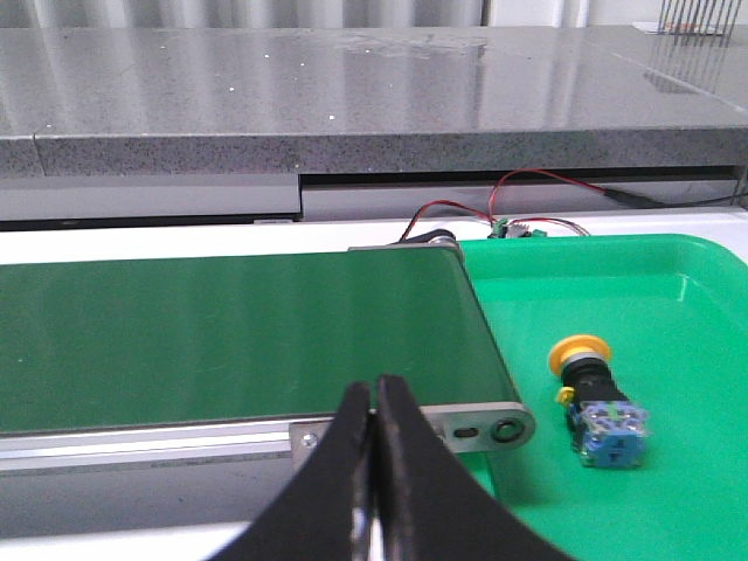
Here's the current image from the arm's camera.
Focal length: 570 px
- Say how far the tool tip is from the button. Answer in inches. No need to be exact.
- 9 inches
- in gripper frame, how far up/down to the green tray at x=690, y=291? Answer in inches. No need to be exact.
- down: 4 inches
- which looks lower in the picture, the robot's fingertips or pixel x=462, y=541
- pixel x=462, y=541
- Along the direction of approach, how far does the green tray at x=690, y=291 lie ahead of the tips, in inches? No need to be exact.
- 12 inches
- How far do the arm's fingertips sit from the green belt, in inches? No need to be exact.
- 8 inches
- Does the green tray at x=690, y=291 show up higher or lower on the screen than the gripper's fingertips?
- higher
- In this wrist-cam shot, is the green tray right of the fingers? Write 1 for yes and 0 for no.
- 1
